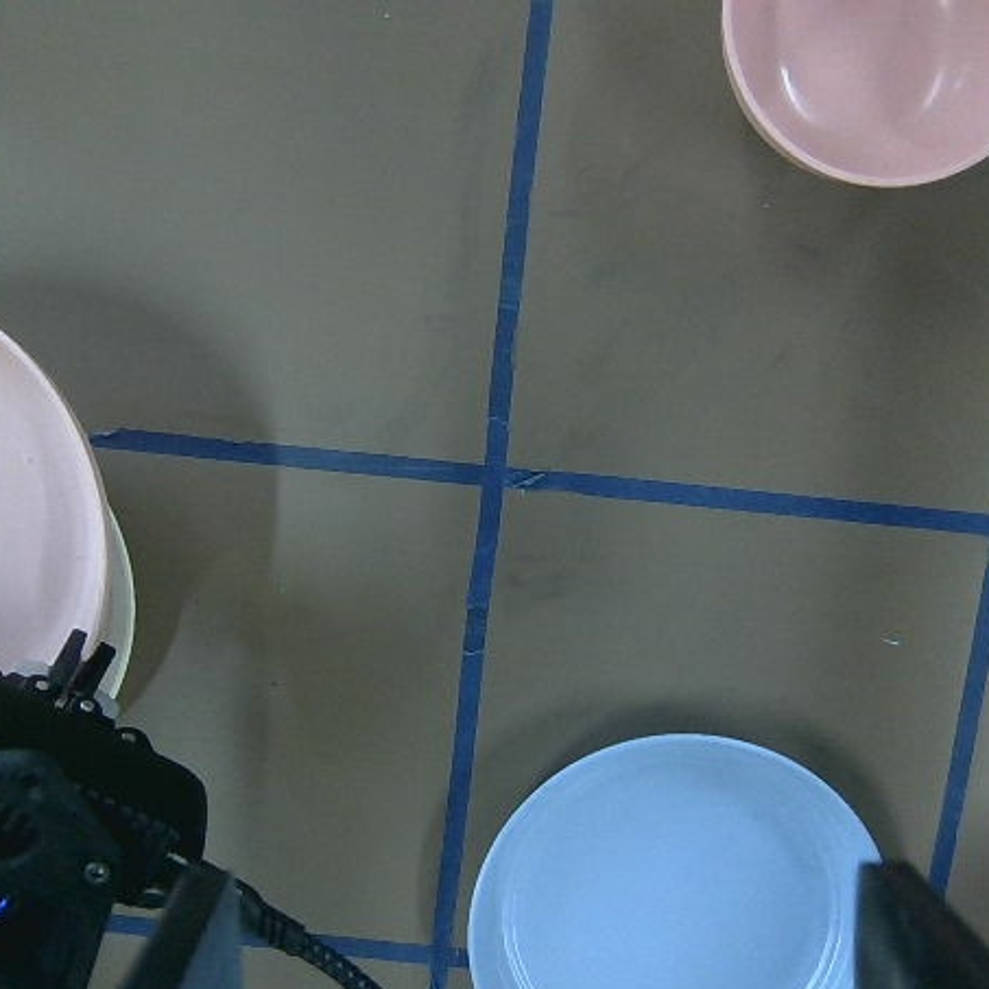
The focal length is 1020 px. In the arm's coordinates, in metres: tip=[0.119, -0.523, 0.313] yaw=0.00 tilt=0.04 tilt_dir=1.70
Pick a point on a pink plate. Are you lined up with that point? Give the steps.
Pink plate: at (880, 92)
Where the gripper would land: (496, 597)
Offset right in the picture ≈ 0.171 m
Offset up in the picture ≈ 0.219 m
Picture right, in the arm's axes = (cos(yaw), sin(yaw)) = (cos(0.00), sin(0.00)) = (1.000, 0.000)
Picture up, in the arm's axes = (-sin(yaw), cos(yaw)) = (0.000, 1.000)
Move = offset right × picture right + offset up × picture up = 0.171 × (1.000, 0.000) + 0.219 × (0.000, 1.000) = (0.171, 0.219) m
Goal = tip + move = (0.119, -0.523) + (0.171, 0.219) = (0.290, -0.304) m
Length of the move = √(0.171² + 0.219²) = 0.278 m
Lined up (within 0.02 m)? 0.278 ≥ 0.02, so no
